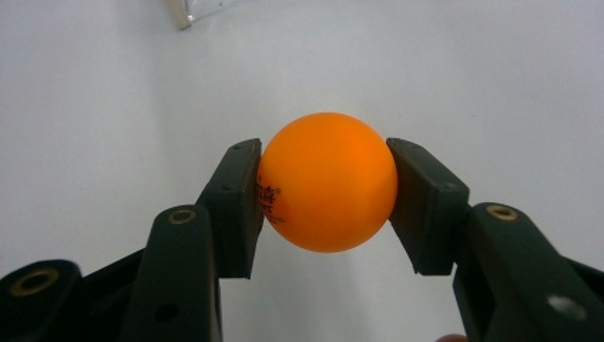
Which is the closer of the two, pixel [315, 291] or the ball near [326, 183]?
ball near [326, 183]
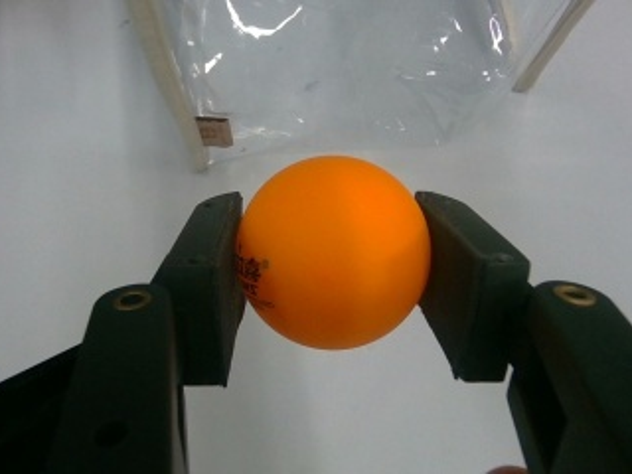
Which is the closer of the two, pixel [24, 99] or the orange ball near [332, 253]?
orange ball near [332, 253]
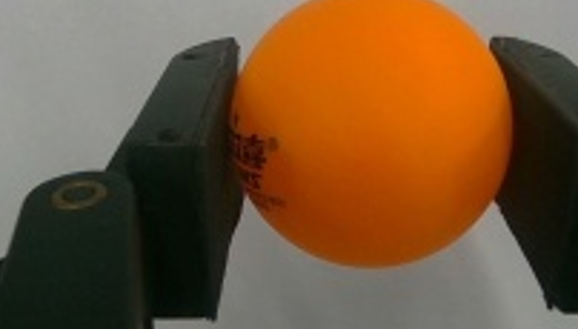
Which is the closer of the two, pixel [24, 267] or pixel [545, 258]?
pixel [24, 267]
